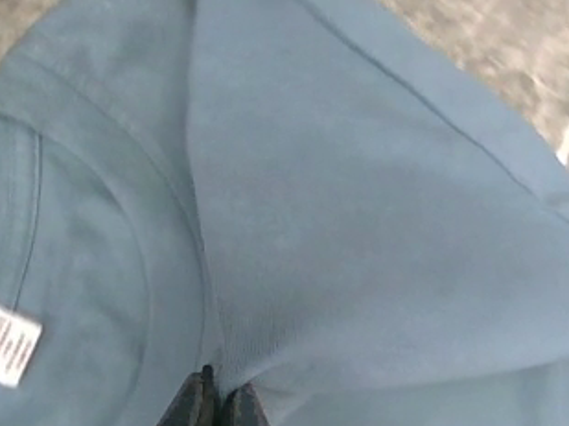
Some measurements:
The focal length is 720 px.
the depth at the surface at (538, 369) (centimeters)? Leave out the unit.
33.9
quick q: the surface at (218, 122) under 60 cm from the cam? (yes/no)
yes
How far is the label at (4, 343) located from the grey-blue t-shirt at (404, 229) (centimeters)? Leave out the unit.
16.2
